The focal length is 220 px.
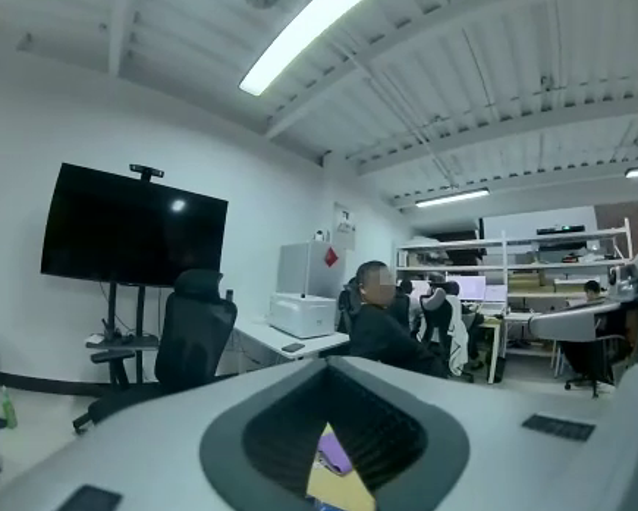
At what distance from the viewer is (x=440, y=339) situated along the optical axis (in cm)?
262.9

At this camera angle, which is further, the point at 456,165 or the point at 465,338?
the point at 456,165

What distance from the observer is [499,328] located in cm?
251.3

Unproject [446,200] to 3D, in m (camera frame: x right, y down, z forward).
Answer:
(2.563, -1.094, 3.948)

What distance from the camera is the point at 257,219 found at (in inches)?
110.68

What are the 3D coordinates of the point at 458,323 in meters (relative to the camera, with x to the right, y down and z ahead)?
(1.738, 0.880, 2.430)

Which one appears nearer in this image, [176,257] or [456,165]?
[176,257]

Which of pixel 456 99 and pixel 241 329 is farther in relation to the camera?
pixel 456 99

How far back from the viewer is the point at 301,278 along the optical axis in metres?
2.539

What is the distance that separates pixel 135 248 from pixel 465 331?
3.573 meters

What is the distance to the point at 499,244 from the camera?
3726 mm

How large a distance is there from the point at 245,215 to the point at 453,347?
3127 millimetres

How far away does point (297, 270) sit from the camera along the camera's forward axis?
8.622 feet

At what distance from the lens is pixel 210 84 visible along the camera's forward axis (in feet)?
7.048

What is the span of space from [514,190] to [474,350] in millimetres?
3739

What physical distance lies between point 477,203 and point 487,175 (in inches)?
39.51

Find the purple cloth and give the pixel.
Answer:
(332,455)

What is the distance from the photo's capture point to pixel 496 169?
339.9cm
